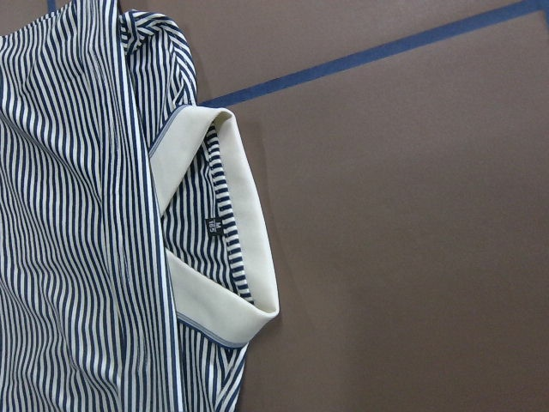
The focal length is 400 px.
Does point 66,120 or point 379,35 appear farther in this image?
point 66,120

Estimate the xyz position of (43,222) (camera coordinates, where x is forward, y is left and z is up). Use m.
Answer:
(0.345, 0.202, -0.016)

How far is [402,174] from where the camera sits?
0.899 ft

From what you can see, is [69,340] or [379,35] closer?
[379,35]

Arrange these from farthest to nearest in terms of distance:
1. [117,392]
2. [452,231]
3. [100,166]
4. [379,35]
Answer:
[100,166], [117,392], [379,35], [452,231]

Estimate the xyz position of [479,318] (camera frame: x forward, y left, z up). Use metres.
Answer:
(0.252, -0.129, -0.073)

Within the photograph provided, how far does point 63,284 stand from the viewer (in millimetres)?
338

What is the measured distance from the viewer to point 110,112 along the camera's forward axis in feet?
1.083

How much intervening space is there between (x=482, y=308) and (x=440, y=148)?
0.108m

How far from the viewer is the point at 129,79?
0.325 m

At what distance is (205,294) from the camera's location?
295mm

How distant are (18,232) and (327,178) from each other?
11.10 inches

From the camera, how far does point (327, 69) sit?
296mm

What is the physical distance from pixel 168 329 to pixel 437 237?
20.3cm

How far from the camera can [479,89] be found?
26.6cm

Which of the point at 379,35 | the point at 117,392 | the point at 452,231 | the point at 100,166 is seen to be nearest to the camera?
the point at 452,231

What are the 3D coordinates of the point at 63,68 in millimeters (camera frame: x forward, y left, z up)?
(353, 189, 122)

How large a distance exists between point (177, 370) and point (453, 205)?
0.228 metres

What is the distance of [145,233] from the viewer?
308 mm

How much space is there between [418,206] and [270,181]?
0.350 feet

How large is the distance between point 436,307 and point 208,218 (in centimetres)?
17.1

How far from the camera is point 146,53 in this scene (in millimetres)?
331

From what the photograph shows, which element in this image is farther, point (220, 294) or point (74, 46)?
point (74, 46)
